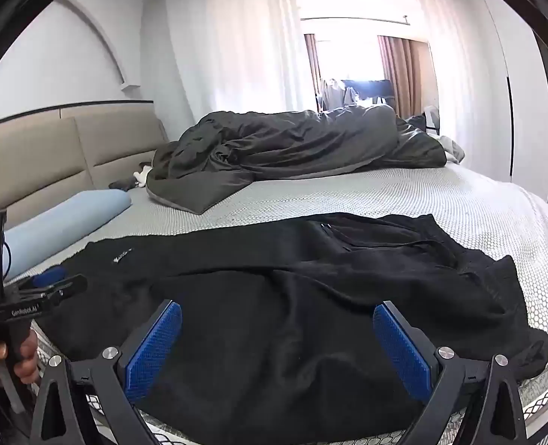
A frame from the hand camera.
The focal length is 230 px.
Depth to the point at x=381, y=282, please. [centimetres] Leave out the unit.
19.9
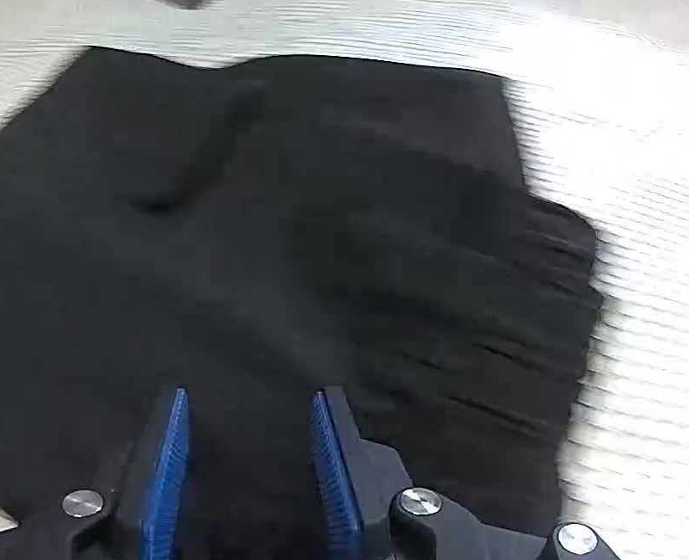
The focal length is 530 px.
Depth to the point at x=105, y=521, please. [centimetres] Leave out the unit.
6.3
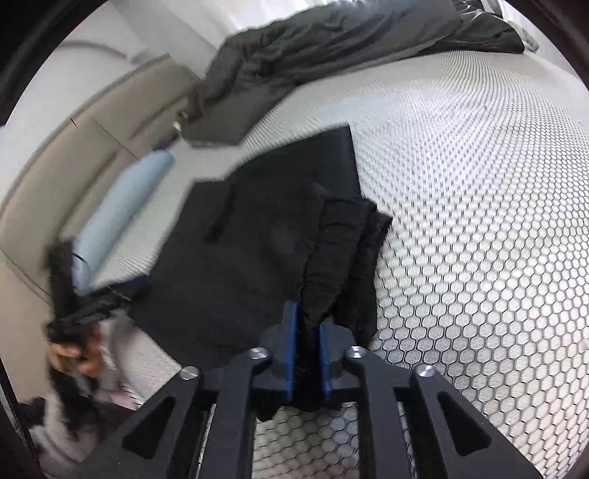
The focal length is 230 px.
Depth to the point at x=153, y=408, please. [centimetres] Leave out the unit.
4.5
